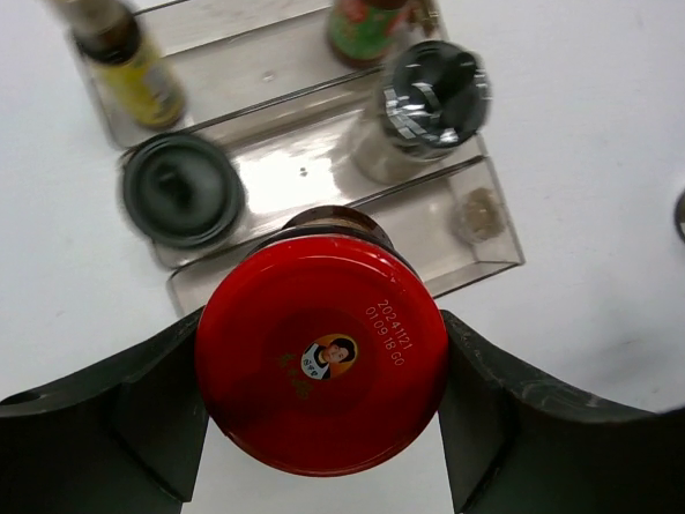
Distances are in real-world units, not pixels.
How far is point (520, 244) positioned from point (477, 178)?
6.7cm

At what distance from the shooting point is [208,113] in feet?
1.12

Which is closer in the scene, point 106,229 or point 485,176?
point 106,229

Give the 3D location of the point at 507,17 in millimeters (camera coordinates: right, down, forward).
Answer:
(140, -202, 385)

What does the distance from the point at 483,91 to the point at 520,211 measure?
6.07 inches

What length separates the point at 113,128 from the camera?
1.084 feet

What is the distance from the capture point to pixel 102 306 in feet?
1.07

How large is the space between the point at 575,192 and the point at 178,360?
0.38 metres

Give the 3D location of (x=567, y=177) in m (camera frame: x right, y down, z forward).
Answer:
(0.195, -0.069, 0.392)

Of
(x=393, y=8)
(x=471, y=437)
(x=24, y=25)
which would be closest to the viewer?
(x=471, y=437)

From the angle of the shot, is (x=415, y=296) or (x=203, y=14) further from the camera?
(x=203, y=14)

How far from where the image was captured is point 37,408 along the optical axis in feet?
0.22

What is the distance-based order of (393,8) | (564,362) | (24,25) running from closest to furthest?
1. (393,8)
2. (24,25)
3. (564,362)

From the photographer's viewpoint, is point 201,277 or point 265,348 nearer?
point 265,348

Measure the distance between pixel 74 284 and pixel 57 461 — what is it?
0.30 m

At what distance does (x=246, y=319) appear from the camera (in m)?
0.11

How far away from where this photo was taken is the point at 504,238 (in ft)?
1.25

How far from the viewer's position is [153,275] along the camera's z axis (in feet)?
1.09

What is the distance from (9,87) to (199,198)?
0.20m

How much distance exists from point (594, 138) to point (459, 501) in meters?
0.38

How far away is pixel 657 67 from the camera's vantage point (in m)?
0.41

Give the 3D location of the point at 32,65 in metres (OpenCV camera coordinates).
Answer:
(-0.220, -0.136, 0.322)

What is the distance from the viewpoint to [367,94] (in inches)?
14.21
